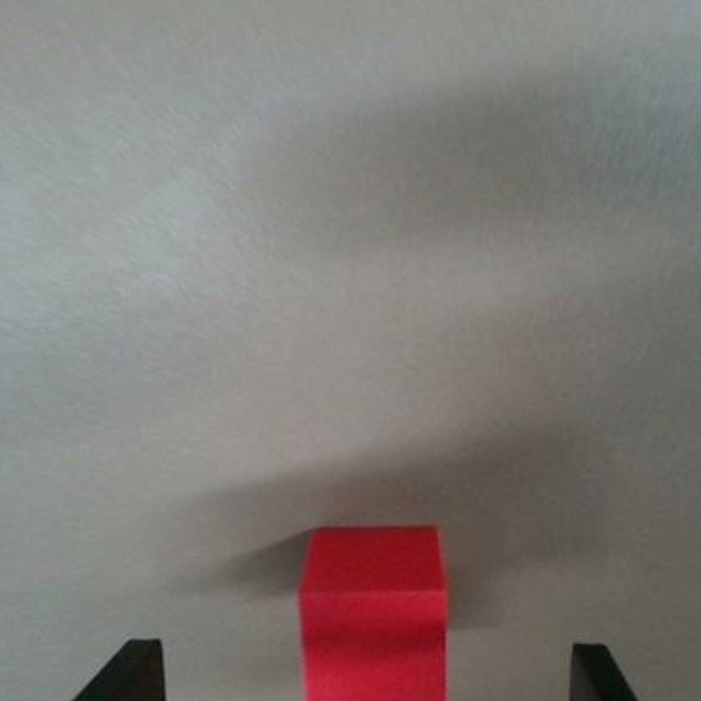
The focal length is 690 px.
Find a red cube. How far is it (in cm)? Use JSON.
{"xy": [377, 625], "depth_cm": 15.7}
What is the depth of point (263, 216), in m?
0.157
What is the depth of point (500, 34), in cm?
14.6
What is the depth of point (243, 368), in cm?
16.8
